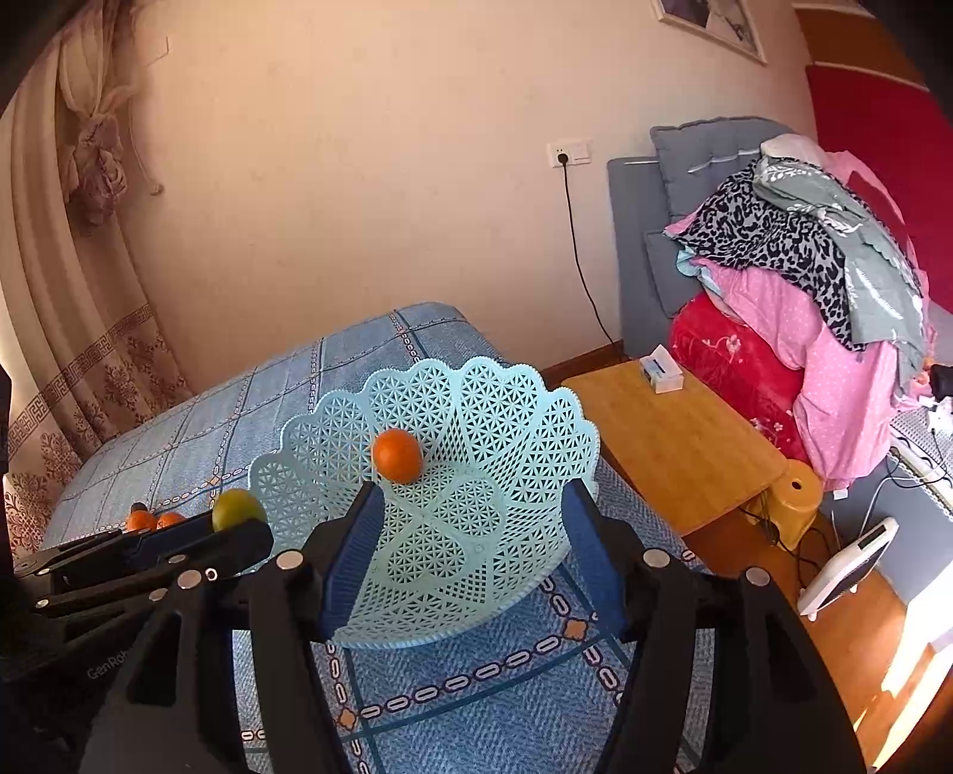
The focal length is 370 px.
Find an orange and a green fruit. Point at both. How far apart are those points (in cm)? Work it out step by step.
Orange: pixel (395, 450), depth ≈ 24.5 cm
Green fruit: pixel (236, 506), depth ≈ 13.3 cm
Offset in the image plane ≈ 5.4 cm
Depth offset = 24.5 - 13.3 = 11.2 cm
Straight-line distance = sqrt(offset in the image plane^2 + depth offset^2) = sqrt(5.4^2 + 11.2^2) = 12.4 cm
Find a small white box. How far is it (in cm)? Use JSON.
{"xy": [660, 367], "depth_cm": 95.8}
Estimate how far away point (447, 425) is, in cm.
27.9
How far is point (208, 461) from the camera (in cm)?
33.4
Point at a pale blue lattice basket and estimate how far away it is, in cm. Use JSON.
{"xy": [475, 533], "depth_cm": 20.9}
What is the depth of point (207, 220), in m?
0.83
